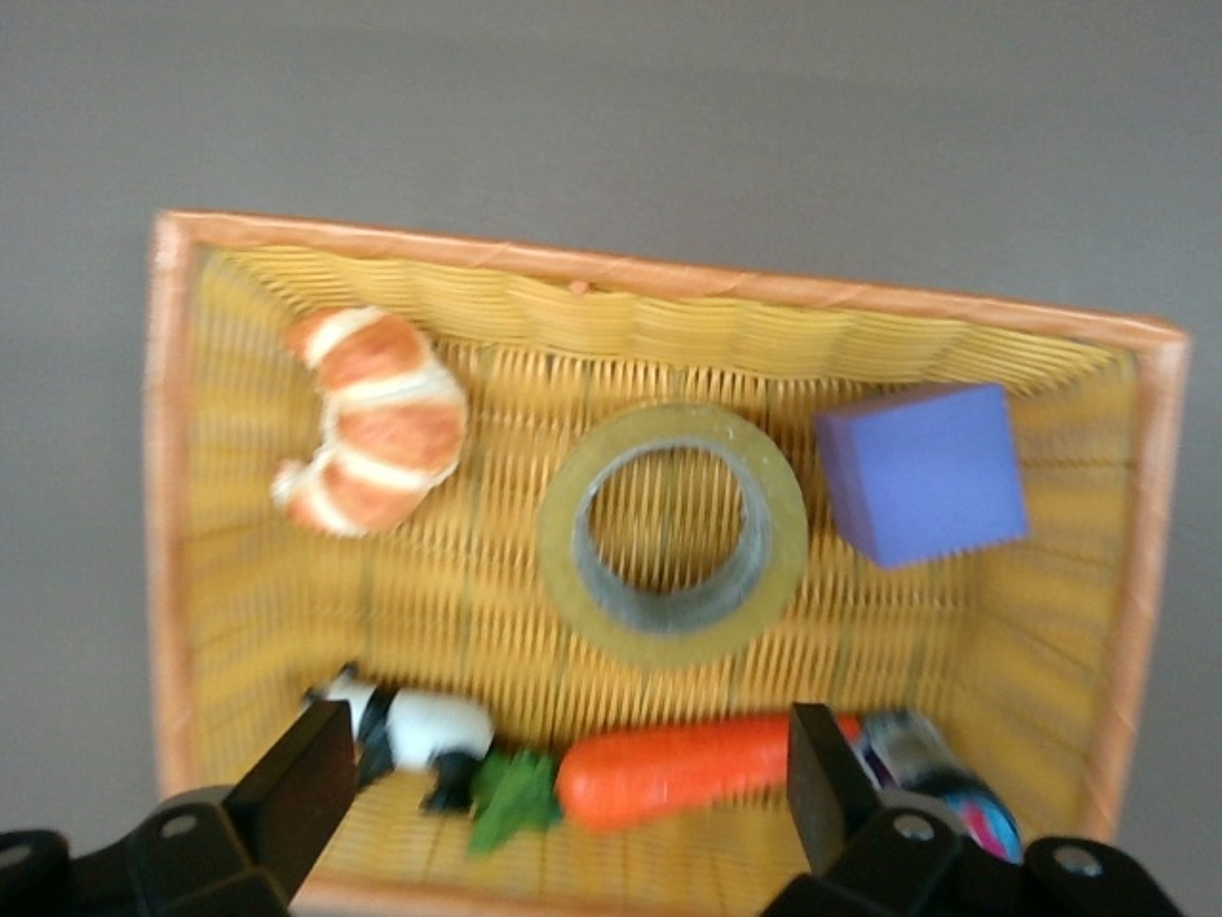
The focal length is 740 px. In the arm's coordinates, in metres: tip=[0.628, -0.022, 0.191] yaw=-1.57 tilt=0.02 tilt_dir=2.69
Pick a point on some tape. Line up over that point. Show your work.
Tape: at (568, 556)
Where the gripper would land: (598, 562)
Error right in the picture ≈ -0.012 m
Error up in the picture ≈ 0.009 m
Picture right, in the arm's axes = (cos(yaw), sin(yaw)) = (cos(-1.57), sin(-1.57)) = (0.001, -1.000)
Picture up, in the arm's axes = (-sin(yaw), cos(yaw)) = (1.000, 0.001)
Move = error right × picture right + error up × picture up = -0.012 × (0.001, -1.000) + 0.009 × (1.000, 0.001) = (0.009, 0.012) m
Target = tip + move = (0.628, -0.022) + (0.009, 0.012) = (0.637, -0.010) m
Distance to move = √(0.009² + 0.012²) = 0.015 m
Lined up before moving (within 0.02 m)? 0.015 < 0.02, so yes
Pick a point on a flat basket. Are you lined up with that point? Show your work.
Flat basket: at (669, 279)
Where the gripper would land: (598, 562)
Error right in the picture ≈ 0.031 m
Error up in the picture ≈ 0.119 m
Picture right, in the arm's axes = (cos(yaw), sin(yaw)) = (cos(-1.57), sin(-1.57)) = (0.001, -1.000)
Picture up, in the arm's axes = (-sin(yaw), cos(yaw)) = (1.000, 0.001)
Move = error right × picture right + error up × picture up = 0.031 × (0.001, -1.000) + 0.119 × (1.000, 0.001) = (0.119, -0.031) m
Target = tip + move = (0.628, -0.022) + (0.119, -0.031) = (0.747, -0.053) m
Distance to move = √(0.119² + (-0.031)²) = 0.123 m
Lined up (within 0.02 m)? 0.123 ≥ 0.02, so no
